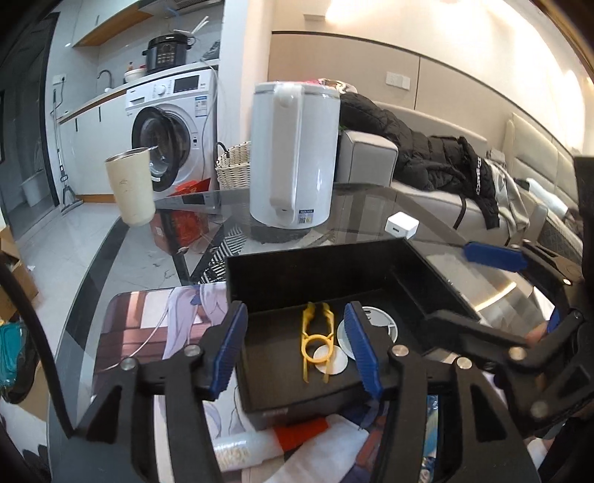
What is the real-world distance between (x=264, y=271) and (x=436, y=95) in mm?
1758

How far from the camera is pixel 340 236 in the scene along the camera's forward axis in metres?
0.349

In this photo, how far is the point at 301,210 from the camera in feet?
1.131

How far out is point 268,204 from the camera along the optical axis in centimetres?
33.6

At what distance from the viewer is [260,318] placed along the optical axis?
0.679 ft

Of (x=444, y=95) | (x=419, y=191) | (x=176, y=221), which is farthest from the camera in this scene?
(x=444, y=95)

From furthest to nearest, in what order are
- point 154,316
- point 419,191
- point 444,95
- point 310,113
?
point 444,95, point 419,191, point 310,113, point 154,316

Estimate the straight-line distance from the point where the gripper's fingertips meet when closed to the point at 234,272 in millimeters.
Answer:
68

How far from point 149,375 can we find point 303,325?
15.0cm

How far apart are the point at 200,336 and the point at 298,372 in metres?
0.094

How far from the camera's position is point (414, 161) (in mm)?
848

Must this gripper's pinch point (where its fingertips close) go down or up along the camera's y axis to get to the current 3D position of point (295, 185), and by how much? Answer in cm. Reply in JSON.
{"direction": "up", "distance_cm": 10.9}

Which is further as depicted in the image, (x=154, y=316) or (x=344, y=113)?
(x=344, y=113)

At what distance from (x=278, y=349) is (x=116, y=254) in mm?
287

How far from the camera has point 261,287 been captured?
19.4 centimetres

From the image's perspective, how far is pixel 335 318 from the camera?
0.698 ft

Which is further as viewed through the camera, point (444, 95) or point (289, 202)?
point (444, 95)

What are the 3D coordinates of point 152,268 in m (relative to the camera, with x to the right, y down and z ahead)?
(-0.187, 0.028, 0.256)

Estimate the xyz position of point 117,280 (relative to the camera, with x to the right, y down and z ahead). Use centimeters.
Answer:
(-23.2, 4.4, 22.8)

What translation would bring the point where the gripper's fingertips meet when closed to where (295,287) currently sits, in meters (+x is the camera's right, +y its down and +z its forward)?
(0.000, 0.002, 0.076)

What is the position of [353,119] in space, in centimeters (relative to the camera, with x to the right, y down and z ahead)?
(26.9, -59.4, 92.6)

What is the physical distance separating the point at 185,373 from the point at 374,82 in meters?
1.678

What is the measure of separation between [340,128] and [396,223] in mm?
894

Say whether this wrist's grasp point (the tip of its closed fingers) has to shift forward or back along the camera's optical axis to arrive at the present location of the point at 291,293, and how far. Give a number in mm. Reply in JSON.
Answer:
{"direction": "forward", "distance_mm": 79}

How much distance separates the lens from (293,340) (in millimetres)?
190

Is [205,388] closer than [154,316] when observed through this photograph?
Yes

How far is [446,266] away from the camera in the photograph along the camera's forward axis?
304 millimetres
